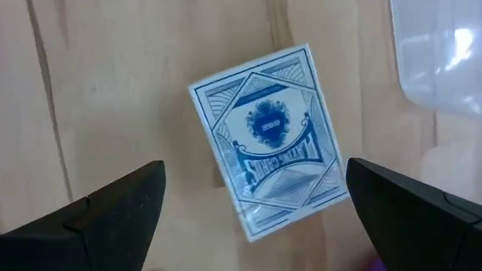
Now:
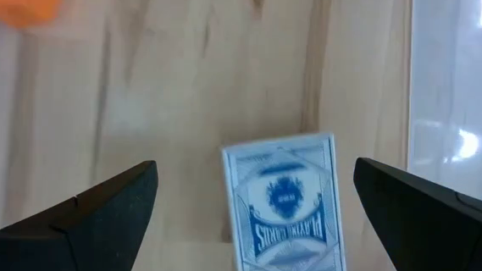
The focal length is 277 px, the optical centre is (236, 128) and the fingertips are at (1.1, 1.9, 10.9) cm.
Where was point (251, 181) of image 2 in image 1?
[228, 115]
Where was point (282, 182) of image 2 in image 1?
[262, 109]
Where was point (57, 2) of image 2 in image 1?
out of view
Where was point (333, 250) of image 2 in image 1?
[332, 169]
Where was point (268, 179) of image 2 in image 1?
[247, 109]
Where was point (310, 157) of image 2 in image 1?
[287, 74]
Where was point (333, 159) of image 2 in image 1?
[313, 71]
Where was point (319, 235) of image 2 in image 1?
[315, 157]
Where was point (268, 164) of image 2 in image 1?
[243, 93]
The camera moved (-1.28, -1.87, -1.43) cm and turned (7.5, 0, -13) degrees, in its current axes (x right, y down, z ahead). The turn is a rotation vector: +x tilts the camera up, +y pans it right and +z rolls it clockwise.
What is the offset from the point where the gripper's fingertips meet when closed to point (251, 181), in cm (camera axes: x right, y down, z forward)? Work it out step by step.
Match in image 1: (228, 115)
Lens distortion: small
Corrected for the turn = (228, 115) rotated by (-7.5, 0, 13) degrees = (227, 150)
Shift in y = 150 - 181 = -31 px
Pixels from centre = 150 - 128 = 22 px
Depth = (focal length * move down - pixels from centre * move ahead) / shift = (277 * (-1.87) - 22 * (-1.43)) / (-31) = (-517.99 - (-31.46)) / (-31) = -486.53 / (-31) = 15.7 cm
Right of the camera = (x - centre x) * depth / focal length = (251 - 236) * 15.7 / 277 = 0.9 cm
Down from the camera = (y - centre y) * depth / focal length = (181 - 128) * 15.7 / 277 = 3.0 cm
Offset = (right, down, depth) - fingertips = (0.9, 3.0, 15.7) - (1.1, 1.9, 10.9) = (-0.2, 1.1, 4.8) cm
Is that point where the fingertips would close? no
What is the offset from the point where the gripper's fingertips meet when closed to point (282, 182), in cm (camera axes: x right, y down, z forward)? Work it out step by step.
Match in image 1: (262, 109)
Lens distortion: small
Corrected for the turn = (262, 109) rotated by (-7.5, 0, 13) degrees = (262, 151)
Shift in y = 151 - 182 = -31 px
Pixels from centre = 151 - 128 = 23 px
Depth = (focal length * move down - pixels from centre * move ahead) / shift = (277 * (-1.87) - 23 * (-1.43)) / (-31) = (-517.99 - (-32.89)) / (-31) = -485.1 / (-31) = 15.6 cm
Right of the camera = (x - centre x) * depth / focal length = (282 - 236) * 15.6 / 277 = 2.6 cm
Down from the camera = (y - centre y) * depth / focal length = (182 - 128) * 15.6 / 277 = 3.0 cm
Offset = (right, down, depth) - fingertips = (2.6, 3.0, 15.6) - (1.1, 1.9, 10.9) = (1.5, 1.1, 4.7) cm
Is that point where the fingertips would close? no
